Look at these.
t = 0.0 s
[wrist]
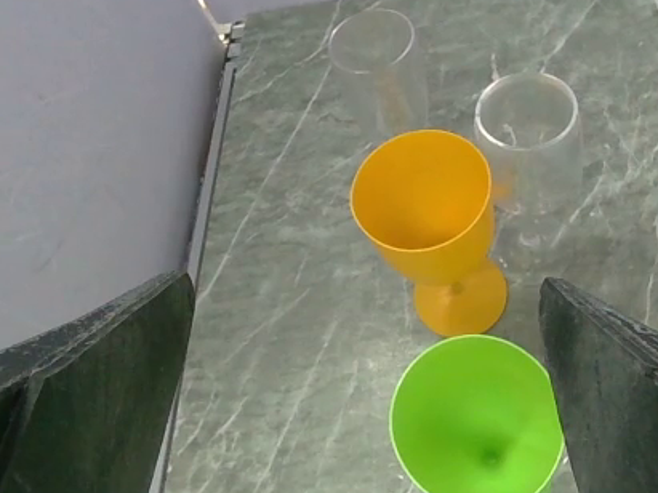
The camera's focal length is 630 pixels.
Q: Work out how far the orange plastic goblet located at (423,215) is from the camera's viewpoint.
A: 43.0 cm
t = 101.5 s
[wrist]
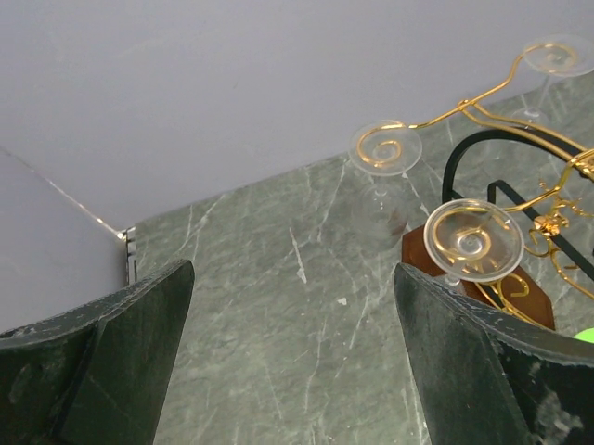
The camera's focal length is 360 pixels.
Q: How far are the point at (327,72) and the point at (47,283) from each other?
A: 48.1 cm
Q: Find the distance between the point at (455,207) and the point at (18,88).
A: 50.3 cm
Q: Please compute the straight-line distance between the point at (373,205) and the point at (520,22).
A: 39.2 cm
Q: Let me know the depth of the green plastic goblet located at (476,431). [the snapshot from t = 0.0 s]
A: 38.2 cm
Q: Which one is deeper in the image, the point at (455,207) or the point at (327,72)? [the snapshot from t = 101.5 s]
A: The point at (327,72)
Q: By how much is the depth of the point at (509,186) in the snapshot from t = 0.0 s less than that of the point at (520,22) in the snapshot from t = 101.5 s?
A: 16.7 cm
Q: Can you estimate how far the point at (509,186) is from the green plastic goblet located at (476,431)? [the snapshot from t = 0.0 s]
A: 15.1 cm
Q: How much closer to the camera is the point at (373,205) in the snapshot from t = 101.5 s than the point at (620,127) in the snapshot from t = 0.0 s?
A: 9.8 cm
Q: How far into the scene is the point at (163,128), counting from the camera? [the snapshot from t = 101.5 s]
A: 53.3 cm
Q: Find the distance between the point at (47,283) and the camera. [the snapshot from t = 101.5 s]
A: 47.3 cm
